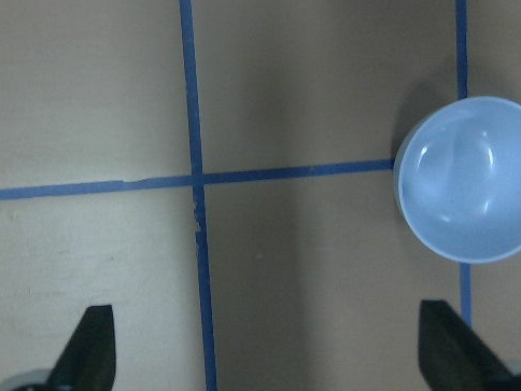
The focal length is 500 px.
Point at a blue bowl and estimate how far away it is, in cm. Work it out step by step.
Pixel: (478, 167)
Edges: (438, 111), (520, 248)
Span in the image = √((520 − 438)² + (248 − 111)²) = 160 px
Physical span ≈ 13.1 cm
Distance from the camera = focal length × physical span / span in the image = 500 × 13.1 / 160 = 40.9 cm
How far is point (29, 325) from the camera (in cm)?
43.8
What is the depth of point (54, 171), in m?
0.429
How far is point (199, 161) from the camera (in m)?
0.437
